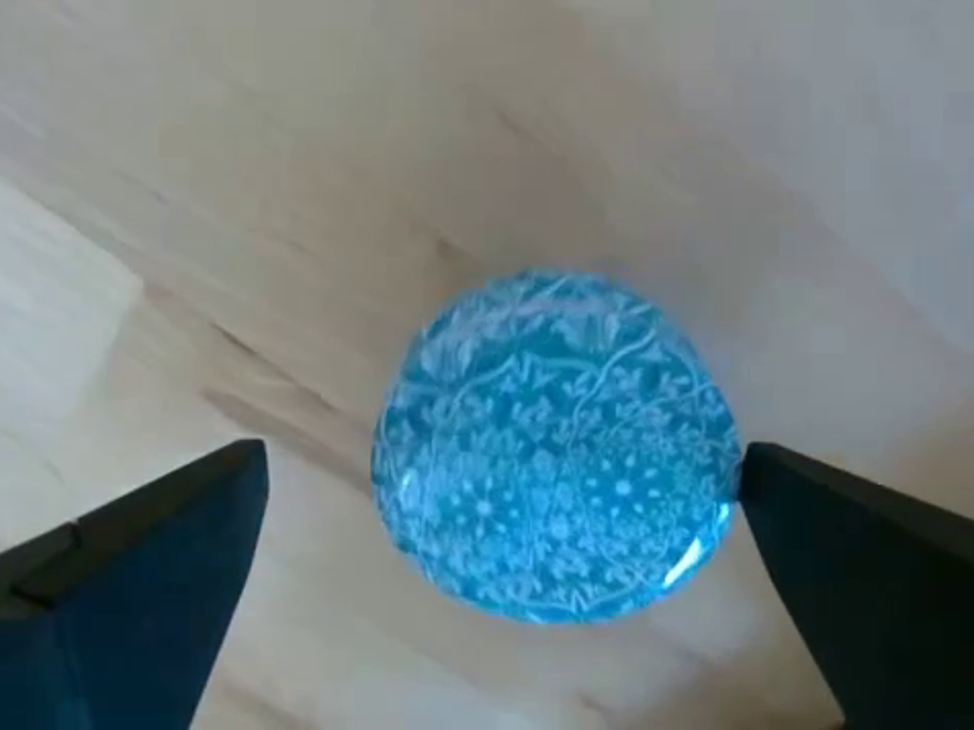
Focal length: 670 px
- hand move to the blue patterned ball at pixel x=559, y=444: Right 0.6 cm, up 0.7 cm, back 0.4 cm
